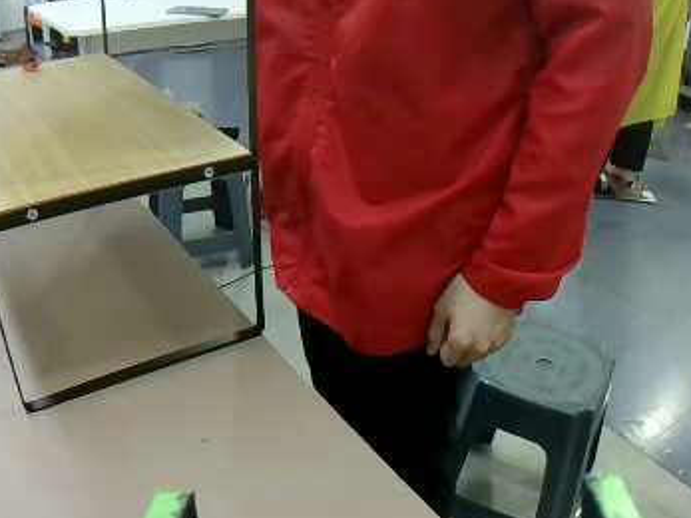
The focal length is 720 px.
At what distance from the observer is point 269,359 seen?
1.874 feet

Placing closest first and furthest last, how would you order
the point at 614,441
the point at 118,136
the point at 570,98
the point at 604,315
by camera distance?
the point at 118,136 < the point at 570,98 < the point at 614,441 < the point at 604,315

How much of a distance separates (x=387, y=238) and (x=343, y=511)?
1.146ft

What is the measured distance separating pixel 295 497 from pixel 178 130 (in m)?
0.302

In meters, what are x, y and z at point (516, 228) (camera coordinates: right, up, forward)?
(0.167, 0.031, 0.687)

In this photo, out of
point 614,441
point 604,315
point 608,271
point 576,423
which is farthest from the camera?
point 608,271

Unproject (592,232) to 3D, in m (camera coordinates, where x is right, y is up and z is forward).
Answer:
(0.988, 0.115, 2.763)

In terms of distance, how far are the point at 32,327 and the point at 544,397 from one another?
90.9cm

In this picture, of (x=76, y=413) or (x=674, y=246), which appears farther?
(x=674, y=246)

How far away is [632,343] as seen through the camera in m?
2.102

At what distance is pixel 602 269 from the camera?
2495 millimetres

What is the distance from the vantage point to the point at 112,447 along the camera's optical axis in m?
0.474

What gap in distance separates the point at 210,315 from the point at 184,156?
0.547 feet

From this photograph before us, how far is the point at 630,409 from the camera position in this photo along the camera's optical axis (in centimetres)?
183.0

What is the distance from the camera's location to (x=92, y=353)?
0.568 meters

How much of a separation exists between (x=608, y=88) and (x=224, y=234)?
1949 millimetres

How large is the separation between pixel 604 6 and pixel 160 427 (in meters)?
0.495

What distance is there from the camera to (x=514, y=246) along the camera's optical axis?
2.279ft

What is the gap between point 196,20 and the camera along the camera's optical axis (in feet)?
5.983

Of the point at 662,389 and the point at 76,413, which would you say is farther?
the point at 662,389

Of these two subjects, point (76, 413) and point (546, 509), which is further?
point (546, 509)

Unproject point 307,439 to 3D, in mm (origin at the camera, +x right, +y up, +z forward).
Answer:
(-27, -127, 495)

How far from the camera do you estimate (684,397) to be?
1877mm
